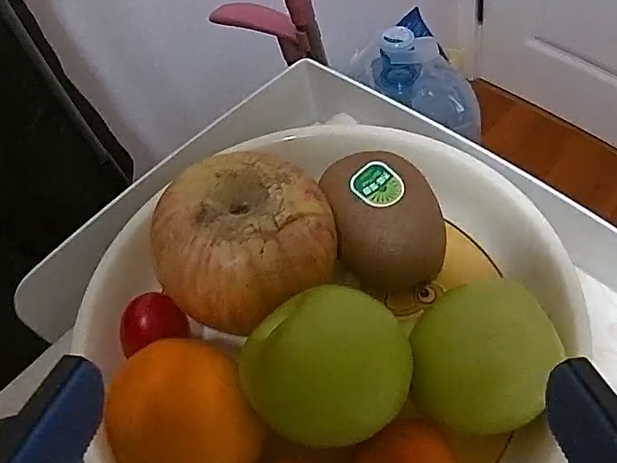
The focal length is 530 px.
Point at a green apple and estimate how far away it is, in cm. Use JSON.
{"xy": [326, 366], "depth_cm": 14.3}
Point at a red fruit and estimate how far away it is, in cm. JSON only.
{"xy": [148, 319], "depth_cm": 19.5}
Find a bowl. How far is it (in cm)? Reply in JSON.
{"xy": [474, 195], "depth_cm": 22.0}
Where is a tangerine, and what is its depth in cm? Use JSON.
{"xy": [182, 428], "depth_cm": 14.9}
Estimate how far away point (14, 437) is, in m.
0.075
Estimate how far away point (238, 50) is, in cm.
83.4
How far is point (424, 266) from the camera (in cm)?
20.4
